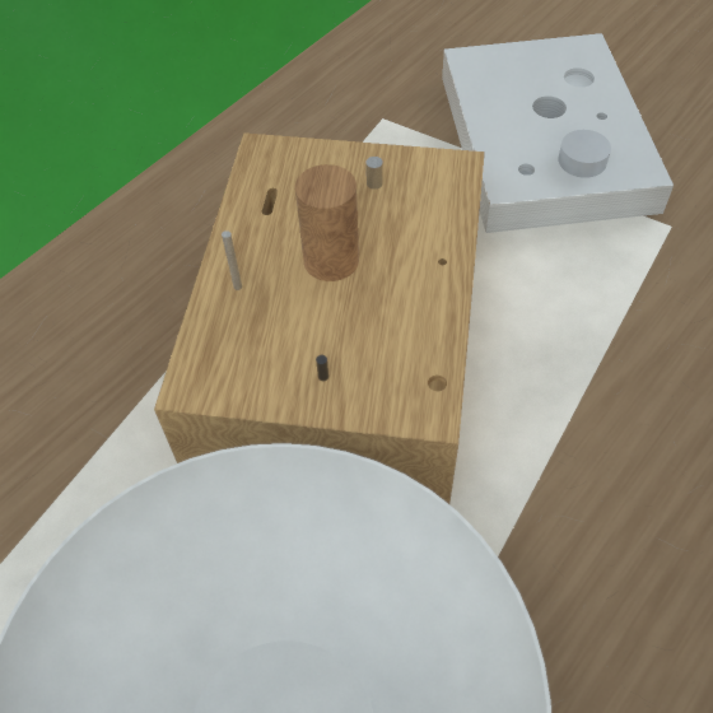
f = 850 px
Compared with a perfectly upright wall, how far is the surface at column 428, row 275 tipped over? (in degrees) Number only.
90
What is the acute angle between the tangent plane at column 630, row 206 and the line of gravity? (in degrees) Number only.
0
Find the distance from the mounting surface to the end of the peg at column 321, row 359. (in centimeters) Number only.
1.6
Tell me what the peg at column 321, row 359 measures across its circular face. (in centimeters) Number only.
0.6
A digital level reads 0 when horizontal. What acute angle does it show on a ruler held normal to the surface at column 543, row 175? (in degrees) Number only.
90
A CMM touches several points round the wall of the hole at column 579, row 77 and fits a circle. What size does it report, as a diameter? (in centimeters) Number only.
2.4
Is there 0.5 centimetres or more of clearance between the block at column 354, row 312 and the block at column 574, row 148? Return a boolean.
True
